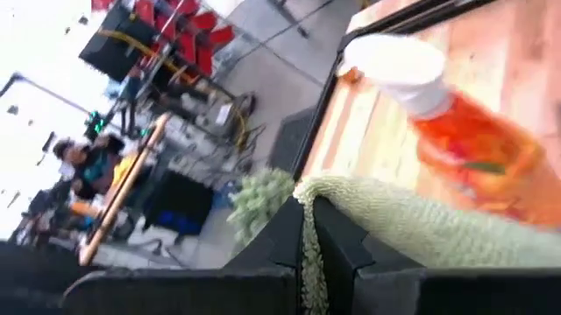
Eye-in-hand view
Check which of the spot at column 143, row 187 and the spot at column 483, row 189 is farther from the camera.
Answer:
spot at column 143, row 187
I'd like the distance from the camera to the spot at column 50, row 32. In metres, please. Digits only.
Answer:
2.79
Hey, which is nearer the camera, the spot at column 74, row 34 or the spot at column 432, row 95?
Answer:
spot at column 432, row 95
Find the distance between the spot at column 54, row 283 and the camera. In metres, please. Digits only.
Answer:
2.05
